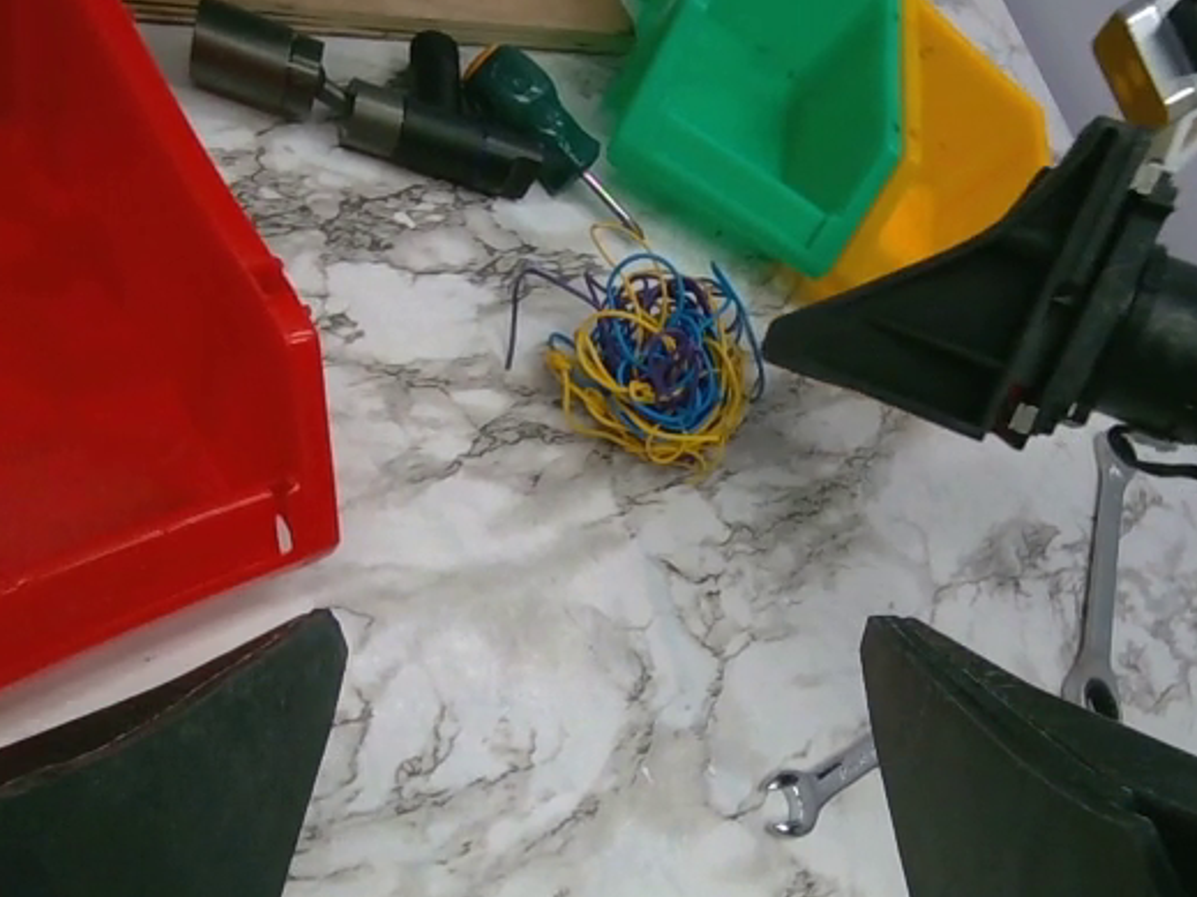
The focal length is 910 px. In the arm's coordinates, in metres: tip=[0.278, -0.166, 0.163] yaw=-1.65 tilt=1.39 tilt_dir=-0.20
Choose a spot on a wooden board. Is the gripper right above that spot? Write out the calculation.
Wooden board: at (517, 3)
Going straight down, the gripper lands at: (349, 790)
Gap right in the picture ≈ 0.016 m
Gap up in the picture ≈ 0.344 m
Picture right, in the arm's axes = (cos(yaw), sin(yaw)) = (cos(-1.65), sin(-1.65)) = (-0.079, -0.997)
Picture up, in the arm's axes = (-sin(yaw), cos(yaw)) = (0.997, -0.079)
Move = gap right × picture right + gap up × picture up = 0.016 × (-0.079, -0.997) + 0.344 × (0.997, -0.079) = (0.342, -0.043) m
New position = tip + move = (0.278, -0.166) + (0.342, -0.043) = (0.620, -0.209) m
Length of the move = √(0.342² + (-0.043)²) = 0.345 m
Lined up (within 0.02 m)? 0.345 ≥ 0.02, so no
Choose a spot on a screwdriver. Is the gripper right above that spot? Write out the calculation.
Screwdriver: at (508, 84)
Going straight down, the gripper lands at: (349, 790)
Gap right in the picture ≈ 0.011 m
Gap up in the picture ≈ 0.270 m
Picture right, in the arm's axes = (cos(yaw), sin(yaw)) = (cos(-1.65), sin(-1.65)) = (-0.079, -0.997)
Picture up, in the arm's axes = (-sin(yaw), cos(yaw)) = (0.997, -0.079)
Move = gap right × picture right + gap up × picture up = 0.011 × (-0.079, -0.997) + 0.270 × (0.997, -0.079) = (0.268, -0.032) m
New position = tip + move = (0.278, -0.166) + (0.268, -0.032) = (0.546, -0.198) m
Length of the move = √(0.268² + (-0.032)²) = 0.270 m
Lined up (within 0.02 m)? 0.270 ≥ 0.02, so no
